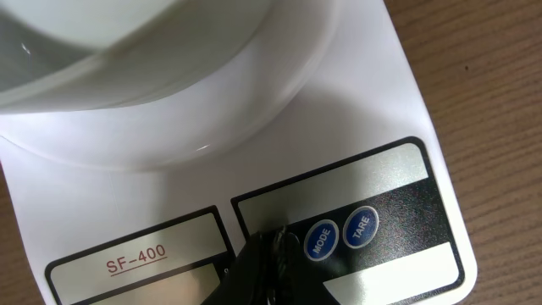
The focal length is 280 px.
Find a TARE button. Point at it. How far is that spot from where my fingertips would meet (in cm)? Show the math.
Where the fingertips would meet: at (271, 249), depth ≈ 9.5 cm
TARE button: at (360, 228), depth ≈ 9.4 cm
Forward = object depth - fingertip depth = 9.4 - 9.5 = -0.1 cm
Right of the fingertips ≈ 3.1 cm
Down from the fingertips ≈ -0.8 cm
Total distance = sqrt(forward^2 + right^2 + down^2) = sqrt((-0.1)^2 + 3.1^2 + (-0.8)^2) = 3.2 cm
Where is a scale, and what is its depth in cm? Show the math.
Position in the image: (134, 234)
Edge pixels: (33, 273), (436, 139)
Size in pixels = sqrt((436 - 33)^2 + (273 - 139)^2) = 425 px
Actual size ≈ 14.9 cm
Distance from the camera = focal length * actual size / size in pixels = 280 * 14.9 / 425 = 9.8 cm
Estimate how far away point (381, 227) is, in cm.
9.4
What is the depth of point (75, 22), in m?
0.085
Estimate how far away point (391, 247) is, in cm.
9.4
